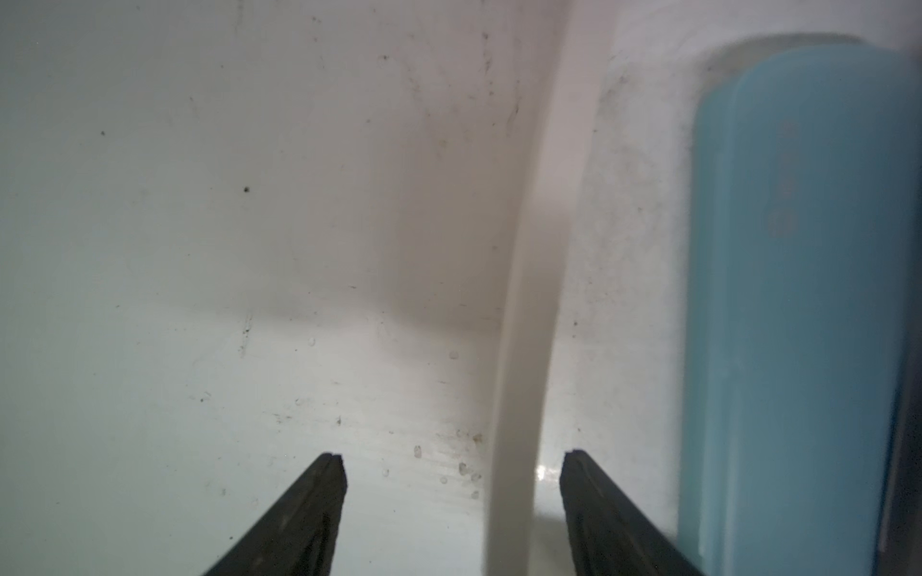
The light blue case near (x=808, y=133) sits 0.162 meters from the gripper's fingertips.
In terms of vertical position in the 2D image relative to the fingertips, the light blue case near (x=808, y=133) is further up.
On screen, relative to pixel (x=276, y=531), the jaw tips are higher.
